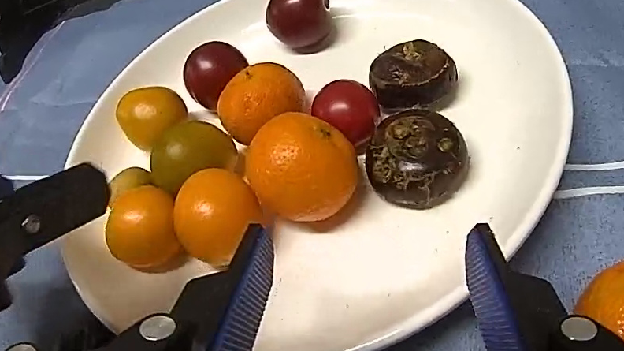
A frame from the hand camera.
Which way, left or right, should the dark brown fruit near (417, 154) be dragged across the image to reach the large orange mandarin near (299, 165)?
Answer:
left
For the white plate near (361, 285) to reach the location of the large orange mandarin near (299, 165), what distances along the camera's left/right, up/down and forward/back are needed? I need it in cm. Positive means right and down and forward.
Answer:
-2.3, -4.6, 0.2
Which direction in the image, down or up, should the dark brown fruit near (417, 154) be moved toward the white plate near (361, 285)?
Answer:
down
Is the dark brown fruit near (417, 154) too big across to fit between gripper fingers set to 3 cm?
Answer:
yep
Do you think the large orange mandarin is too wide for the gripper fingers if they open to 2.2 cm?
Answer:
yep
